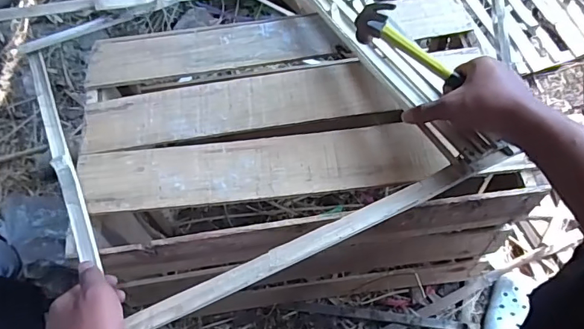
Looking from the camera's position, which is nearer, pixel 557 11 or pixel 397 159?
pixel 397 159

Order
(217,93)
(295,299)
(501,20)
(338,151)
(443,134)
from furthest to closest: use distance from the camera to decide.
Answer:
(501,20)
(295,299)
(217,93)
(338,151)
(443,134)

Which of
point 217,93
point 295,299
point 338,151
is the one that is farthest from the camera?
point 295,299

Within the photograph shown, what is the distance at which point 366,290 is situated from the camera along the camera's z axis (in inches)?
33.53

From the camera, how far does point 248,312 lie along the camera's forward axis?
2.770 feet

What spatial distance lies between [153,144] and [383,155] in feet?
1.009

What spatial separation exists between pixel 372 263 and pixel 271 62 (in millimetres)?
416

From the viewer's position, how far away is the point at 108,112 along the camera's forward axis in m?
0.656

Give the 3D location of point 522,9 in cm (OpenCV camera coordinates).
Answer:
(54.9, -36.9, 108.9)

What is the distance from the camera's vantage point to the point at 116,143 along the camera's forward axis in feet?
2.078

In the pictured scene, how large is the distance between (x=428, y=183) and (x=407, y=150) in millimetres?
89

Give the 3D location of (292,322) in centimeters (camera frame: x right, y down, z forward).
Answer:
(0.0, 28.5, 83.6)

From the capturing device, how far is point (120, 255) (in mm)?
567

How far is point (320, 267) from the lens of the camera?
87.0cm

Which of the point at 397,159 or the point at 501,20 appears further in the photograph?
the point at 501,20

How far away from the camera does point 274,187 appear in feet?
1.896

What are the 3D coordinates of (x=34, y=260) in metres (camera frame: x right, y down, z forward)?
(-0.435, 0.162, 0.789)

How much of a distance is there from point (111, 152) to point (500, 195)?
19.77 inches

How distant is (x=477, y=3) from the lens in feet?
3.533

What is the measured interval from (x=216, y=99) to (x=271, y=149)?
0.115m

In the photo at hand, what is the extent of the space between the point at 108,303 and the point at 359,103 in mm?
399

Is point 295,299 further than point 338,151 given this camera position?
Yes

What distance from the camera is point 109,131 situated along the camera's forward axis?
641 millimetres
